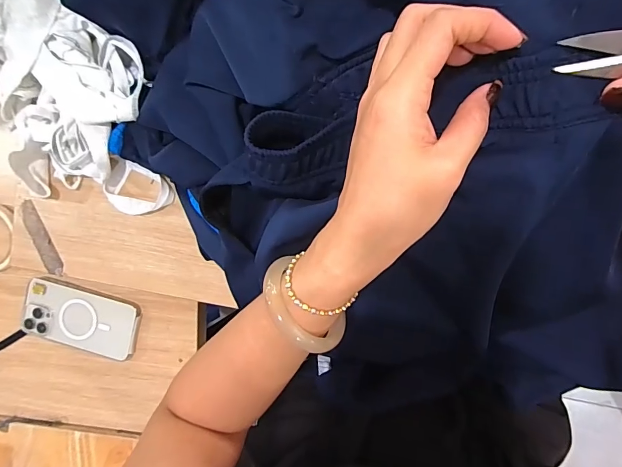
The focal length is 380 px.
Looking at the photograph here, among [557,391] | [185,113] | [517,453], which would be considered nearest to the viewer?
[185,113]

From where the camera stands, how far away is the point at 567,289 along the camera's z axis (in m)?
0.272

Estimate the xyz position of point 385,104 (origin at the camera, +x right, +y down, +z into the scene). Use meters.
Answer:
(0.036, -0.061, 0.181)

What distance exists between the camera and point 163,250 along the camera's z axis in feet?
1.522

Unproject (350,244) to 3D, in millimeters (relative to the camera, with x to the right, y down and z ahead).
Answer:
(22, 6, 206)

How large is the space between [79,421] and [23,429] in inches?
3.02

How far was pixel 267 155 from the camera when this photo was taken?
271 mm

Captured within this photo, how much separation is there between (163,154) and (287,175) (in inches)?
6.08

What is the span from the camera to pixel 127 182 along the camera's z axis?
1.539ft

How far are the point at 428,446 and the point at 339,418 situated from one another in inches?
3.63

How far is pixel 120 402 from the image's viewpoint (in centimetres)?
53.7

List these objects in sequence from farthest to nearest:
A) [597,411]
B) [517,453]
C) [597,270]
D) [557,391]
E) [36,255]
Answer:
[597,411] → [36,255] → [557,391] → [517,453] → [597,270]

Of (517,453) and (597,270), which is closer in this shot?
(597,270)

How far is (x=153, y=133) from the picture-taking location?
39.3 cm

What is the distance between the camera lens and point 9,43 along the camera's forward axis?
41.9 centimetres

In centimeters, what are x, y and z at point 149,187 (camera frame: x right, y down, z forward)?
(-19.1, -5.5, 46.3)

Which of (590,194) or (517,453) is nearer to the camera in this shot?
(590,194)

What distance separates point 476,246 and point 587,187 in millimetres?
72

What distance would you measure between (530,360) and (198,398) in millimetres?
337

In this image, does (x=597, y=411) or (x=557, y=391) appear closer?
(x=557, y=391)

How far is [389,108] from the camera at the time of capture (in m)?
0.180

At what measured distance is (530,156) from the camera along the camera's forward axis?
0.211 m

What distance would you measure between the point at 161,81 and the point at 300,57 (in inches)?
6.74
